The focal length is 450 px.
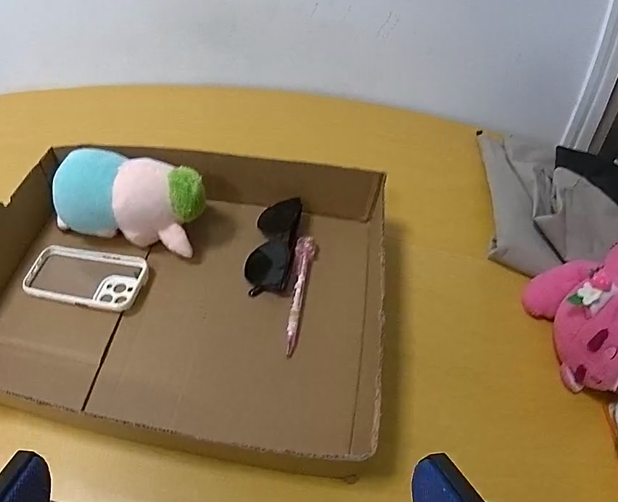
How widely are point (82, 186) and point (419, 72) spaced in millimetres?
643

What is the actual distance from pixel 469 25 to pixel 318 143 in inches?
14.95

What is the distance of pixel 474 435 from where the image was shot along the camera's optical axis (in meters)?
0.407

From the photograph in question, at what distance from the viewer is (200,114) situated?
29.09 inches

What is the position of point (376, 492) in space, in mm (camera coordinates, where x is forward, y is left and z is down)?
(350, -66, 209)

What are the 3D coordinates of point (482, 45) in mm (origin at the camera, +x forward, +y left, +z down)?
(741, -339, -394)

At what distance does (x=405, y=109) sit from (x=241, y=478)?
77.4cm

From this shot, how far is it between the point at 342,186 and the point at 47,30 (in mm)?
664

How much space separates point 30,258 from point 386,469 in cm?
46.1

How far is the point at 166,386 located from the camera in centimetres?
38.8

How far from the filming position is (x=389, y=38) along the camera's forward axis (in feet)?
2.466

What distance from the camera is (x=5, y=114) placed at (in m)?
0.698

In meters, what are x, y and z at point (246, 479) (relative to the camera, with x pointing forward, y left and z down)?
(0.339, 0.048, 0.192)

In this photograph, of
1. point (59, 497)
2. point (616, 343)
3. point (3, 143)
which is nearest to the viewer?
point (59, 497)

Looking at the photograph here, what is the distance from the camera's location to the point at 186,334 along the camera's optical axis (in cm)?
43.1

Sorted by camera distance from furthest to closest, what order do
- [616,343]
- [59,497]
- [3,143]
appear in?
[3,143], [616,343], [59,497]

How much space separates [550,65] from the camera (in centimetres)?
74.9

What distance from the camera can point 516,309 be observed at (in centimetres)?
54.4

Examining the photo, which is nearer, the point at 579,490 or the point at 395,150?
the point at 579,490

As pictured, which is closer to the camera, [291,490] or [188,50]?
[291,490]

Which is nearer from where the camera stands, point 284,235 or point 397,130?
point 284,235

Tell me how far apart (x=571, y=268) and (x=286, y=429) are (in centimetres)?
41.1

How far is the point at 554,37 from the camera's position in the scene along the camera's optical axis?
0.704 meters
